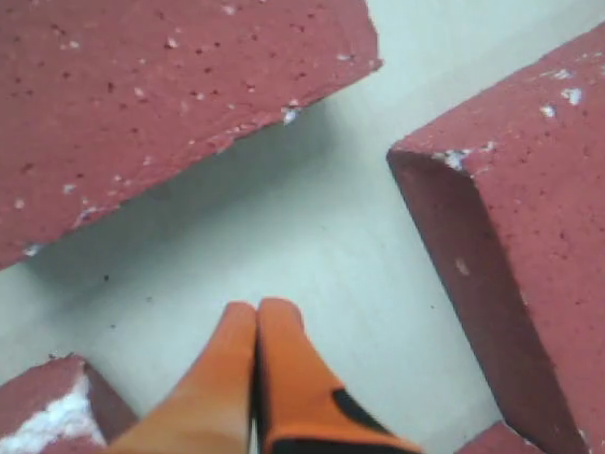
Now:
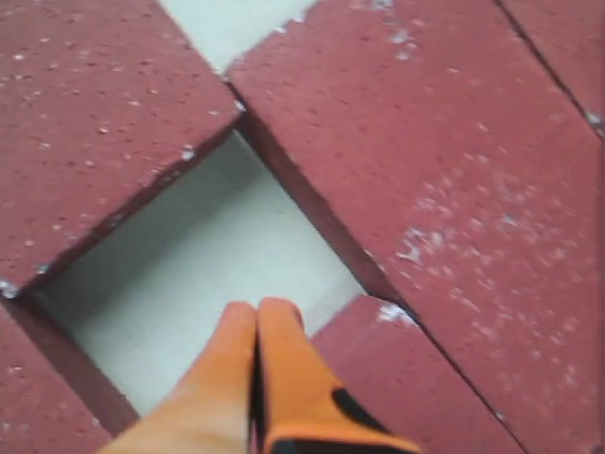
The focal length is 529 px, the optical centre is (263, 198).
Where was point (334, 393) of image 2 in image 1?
on the gripper
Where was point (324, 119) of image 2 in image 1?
[573, 246]
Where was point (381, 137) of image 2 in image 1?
out of view
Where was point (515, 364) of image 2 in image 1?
out of view
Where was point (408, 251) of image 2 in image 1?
out of view
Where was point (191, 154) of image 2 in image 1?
moved
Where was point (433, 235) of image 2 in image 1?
out of view
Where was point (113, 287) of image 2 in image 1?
hidden
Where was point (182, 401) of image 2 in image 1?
on the gripper
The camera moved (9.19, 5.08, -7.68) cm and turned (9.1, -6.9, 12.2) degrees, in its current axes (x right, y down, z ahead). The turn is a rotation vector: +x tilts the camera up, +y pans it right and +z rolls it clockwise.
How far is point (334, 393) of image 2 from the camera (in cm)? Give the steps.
Match in image 1: it moves with the camera, so can't triangulate
Depth ≈ 8.0 cm
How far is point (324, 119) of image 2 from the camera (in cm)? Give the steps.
Match in image 1: (573, 246)
Lens distortion: small
Corrected for the turn = (573, 246) rotated by (-9.1, 6.9, -12.2) degrees = (685, 258)
Shift in x = 685 − 324 = 361 px
Pixels from centre = 685 − 263 = 422 px
Depth = (focal length × move right − pixels from centre × move ahead) / shift = (529 × 9.19 − 422 × (-7.68)) / 361 = (4861.51 − (-3240.96)) / 361 = 8102.47 / 361 = 22.4 cm
